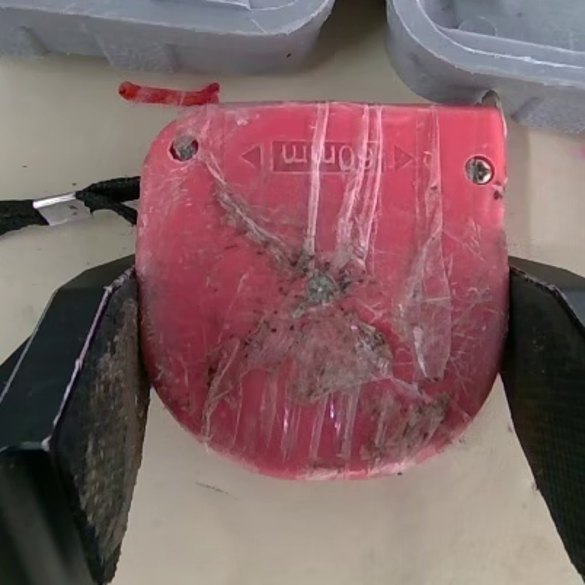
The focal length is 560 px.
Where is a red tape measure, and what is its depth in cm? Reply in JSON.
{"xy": [323, 281], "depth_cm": 8.6}
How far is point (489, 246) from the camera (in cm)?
8.8
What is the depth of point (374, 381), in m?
0.084
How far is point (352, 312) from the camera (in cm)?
8.5
